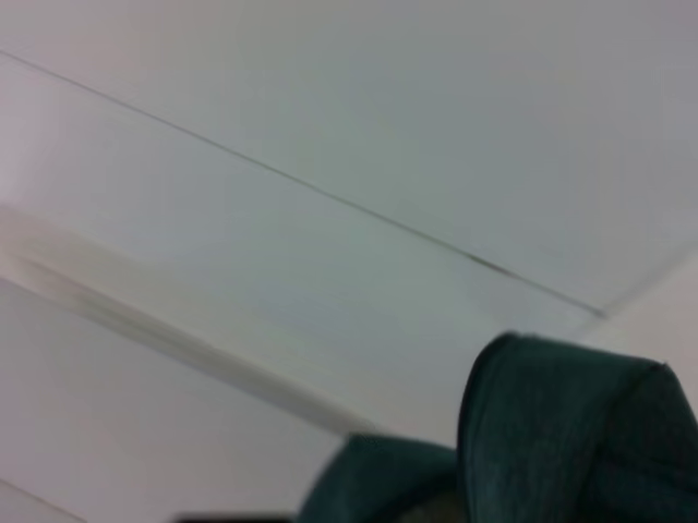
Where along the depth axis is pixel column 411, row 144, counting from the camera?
58cm

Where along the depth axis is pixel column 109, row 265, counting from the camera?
111cm

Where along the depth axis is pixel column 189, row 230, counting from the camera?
88cm

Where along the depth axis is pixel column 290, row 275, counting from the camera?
88cm

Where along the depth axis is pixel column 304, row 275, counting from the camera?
86cm

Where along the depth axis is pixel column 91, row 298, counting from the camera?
133cm

